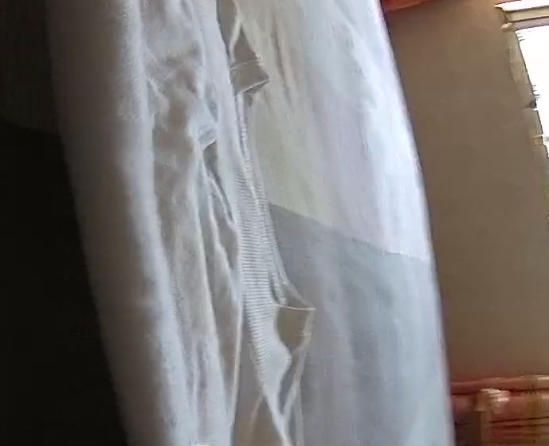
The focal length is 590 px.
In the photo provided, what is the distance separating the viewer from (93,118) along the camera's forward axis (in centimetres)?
10.7

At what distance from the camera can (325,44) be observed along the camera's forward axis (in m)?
0.626

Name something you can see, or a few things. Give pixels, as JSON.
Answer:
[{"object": "white garment", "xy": [134, 161]}, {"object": "bed", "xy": [357, 224]}]

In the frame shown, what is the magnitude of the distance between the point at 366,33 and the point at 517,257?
166.7 centimetres

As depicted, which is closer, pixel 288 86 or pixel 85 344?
pixel 85 344

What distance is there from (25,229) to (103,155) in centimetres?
6.6

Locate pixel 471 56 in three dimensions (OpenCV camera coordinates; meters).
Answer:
(0.899, -0.764, 2.496)

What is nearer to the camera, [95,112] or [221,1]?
[95,112]

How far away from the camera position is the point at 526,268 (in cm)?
232.6

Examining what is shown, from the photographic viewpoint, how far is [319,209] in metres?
0.465

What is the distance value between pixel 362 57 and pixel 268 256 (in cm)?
61.0

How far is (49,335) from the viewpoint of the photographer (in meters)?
0.157

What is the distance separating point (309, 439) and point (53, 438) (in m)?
0.235

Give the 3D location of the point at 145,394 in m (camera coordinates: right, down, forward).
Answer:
(-0.021, 0.029, 0.094)

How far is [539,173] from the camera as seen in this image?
2.362 meters

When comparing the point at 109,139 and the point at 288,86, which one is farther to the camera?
the point at 288,86

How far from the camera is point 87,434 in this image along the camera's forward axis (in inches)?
6.39

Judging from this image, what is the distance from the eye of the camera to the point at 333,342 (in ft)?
1.423
